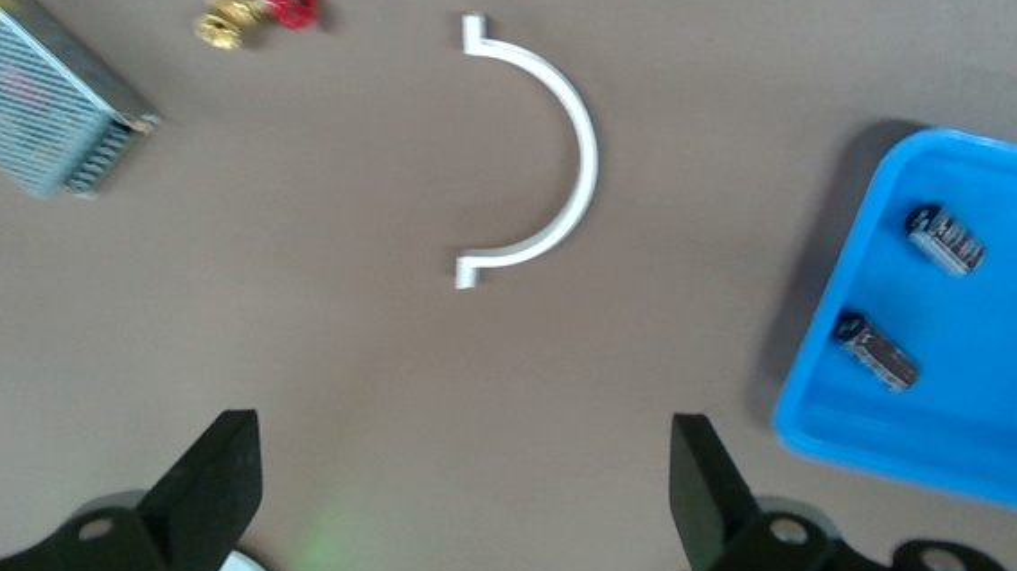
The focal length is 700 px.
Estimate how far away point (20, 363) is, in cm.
60.5
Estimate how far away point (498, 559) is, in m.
0.63
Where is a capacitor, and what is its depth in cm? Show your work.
Pixel: (874, 352)
Edge pixels: (839, 320), (912, 383)
Apparent span = sqrt((912 - 839)**2 + (383 - 320)**2) = 96 px
Real span ~ 6.9 cm
Depth = focal length * real span / apparent span = 700 * 6.9 / 96 = 50.3 cm
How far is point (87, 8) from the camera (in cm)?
50.0
